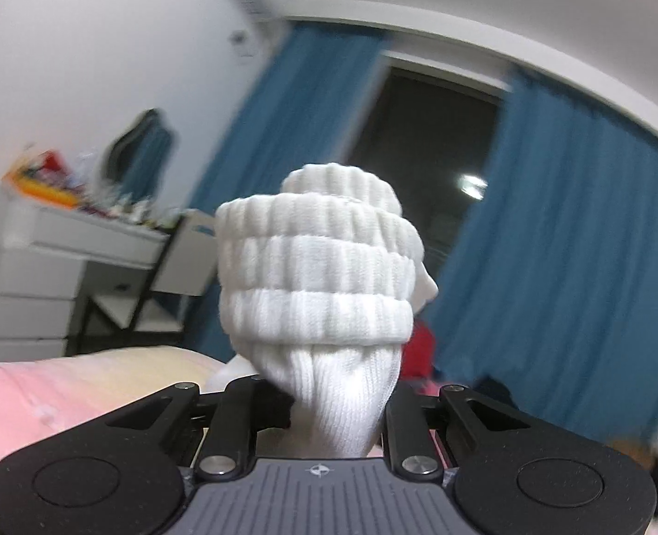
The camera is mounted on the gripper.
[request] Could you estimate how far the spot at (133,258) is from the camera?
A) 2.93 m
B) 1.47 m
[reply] B
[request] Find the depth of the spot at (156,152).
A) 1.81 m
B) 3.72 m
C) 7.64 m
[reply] A
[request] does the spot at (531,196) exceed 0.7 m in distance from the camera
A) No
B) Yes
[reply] B
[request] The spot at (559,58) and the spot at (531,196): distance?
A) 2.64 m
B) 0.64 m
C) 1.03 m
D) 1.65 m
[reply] C
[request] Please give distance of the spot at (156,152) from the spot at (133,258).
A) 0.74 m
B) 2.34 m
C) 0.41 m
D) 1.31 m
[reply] A
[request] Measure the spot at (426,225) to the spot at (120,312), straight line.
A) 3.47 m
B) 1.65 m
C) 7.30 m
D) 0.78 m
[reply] B
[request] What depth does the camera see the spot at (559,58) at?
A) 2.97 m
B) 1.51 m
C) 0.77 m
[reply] B
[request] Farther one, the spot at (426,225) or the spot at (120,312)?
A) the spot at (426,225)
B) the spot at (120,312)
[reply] A
